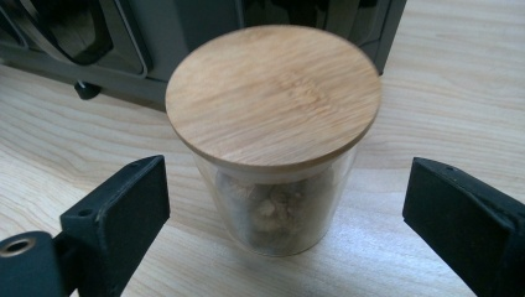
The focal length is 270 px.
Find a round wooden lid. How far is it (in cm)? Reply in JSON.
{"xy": [274, 90], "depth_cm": 8.3}
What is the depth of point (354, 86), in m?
0.082
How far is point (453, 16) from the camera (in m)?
0.264
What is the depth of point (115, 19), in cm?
13.8
